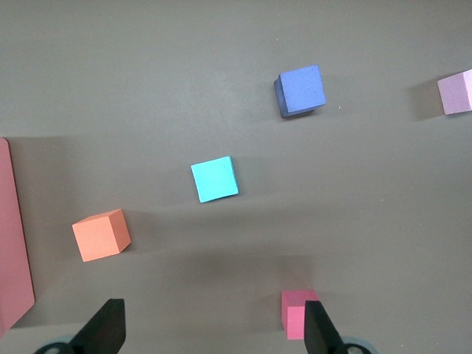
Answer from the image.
An arrow in the image starts at the free blue block located at [216, 178] and ends at the red cube located at [297, 313]. Ignoring vertical movement, which way does it point, left or right? Answer: right
Suppose the red cube located at [297, 313] and the free blue block located at [216, 178] swapped spots. In the image, which side of the red cube located at [297, 313] would the free blue block located at [216, 178] then be on: right or left? Answer: right
Suppose the gripper picks items starting from the bottom of the frame and working up. Which of the orange cube located at [101, 235] or the free blue block located at [216, 178] does it pick second? Answer: the free blue block
